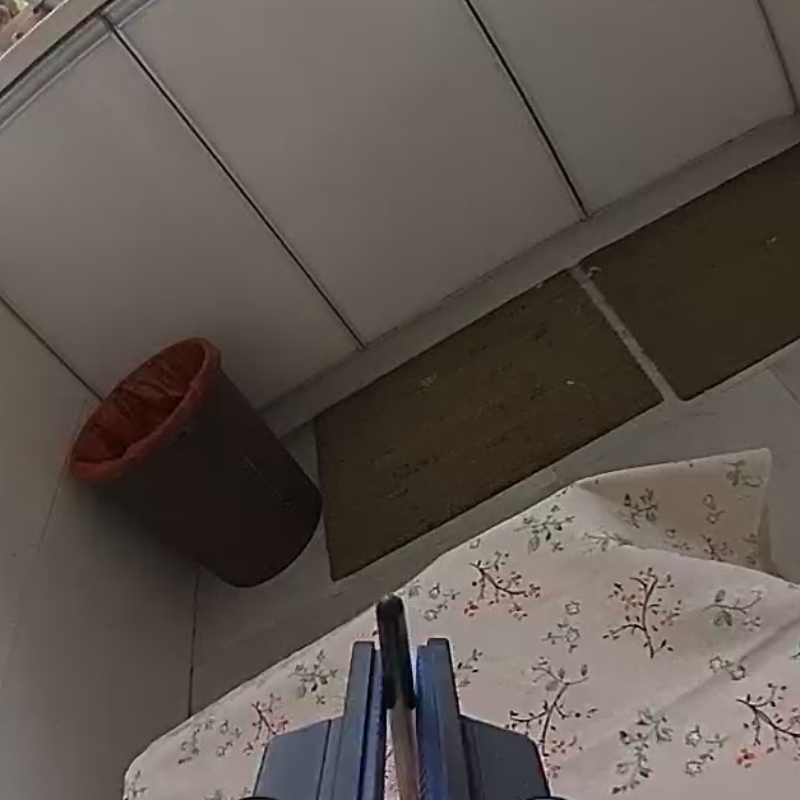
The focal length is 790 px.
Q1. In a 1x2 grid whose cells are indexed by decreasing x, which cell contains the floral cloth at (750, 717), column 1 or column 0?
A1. Column 0

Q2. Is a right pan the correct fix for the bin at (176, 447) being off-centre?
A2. No

